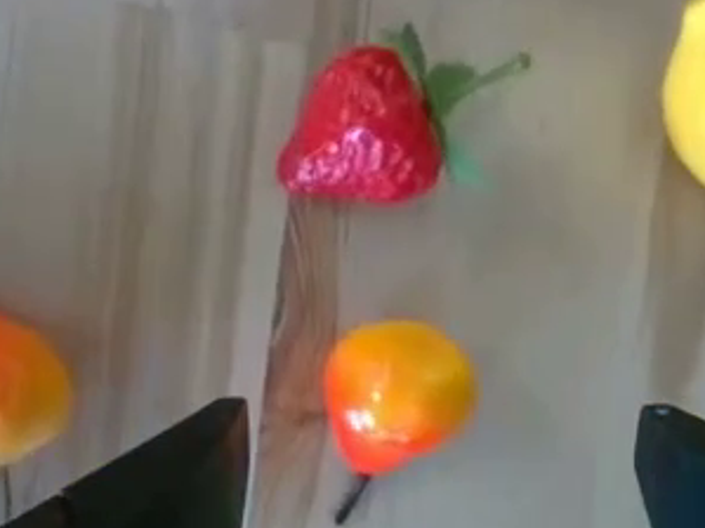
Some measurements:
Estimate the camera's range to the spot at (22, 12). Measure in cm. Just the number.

15.7

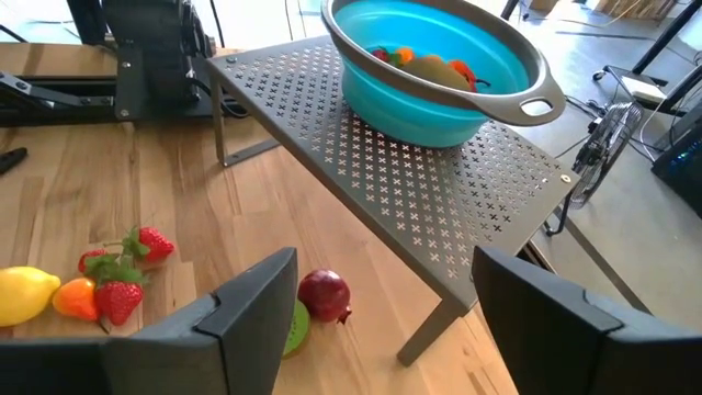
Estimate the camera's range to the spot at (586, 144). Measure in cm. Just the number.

158.0

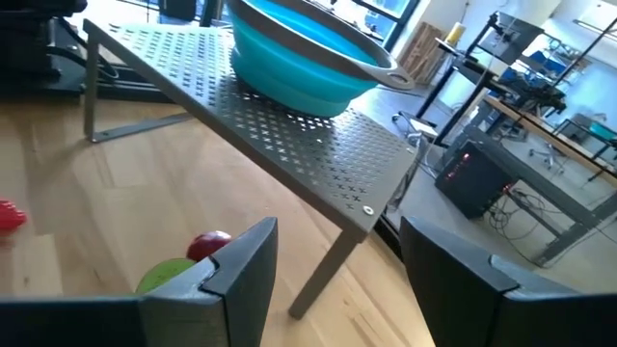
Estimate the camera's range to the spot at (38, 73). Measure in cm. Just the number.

36.7

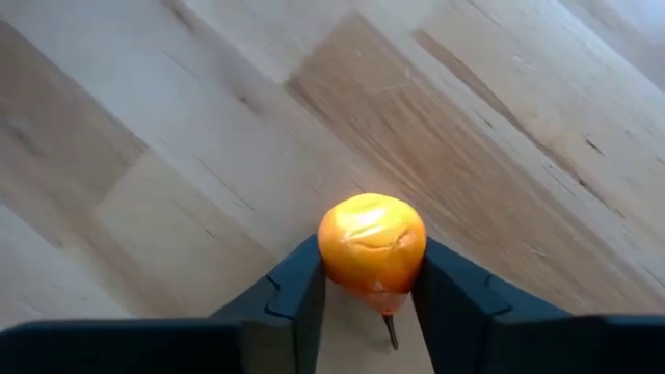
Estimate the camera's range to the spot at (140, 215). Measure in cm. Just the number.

11.0

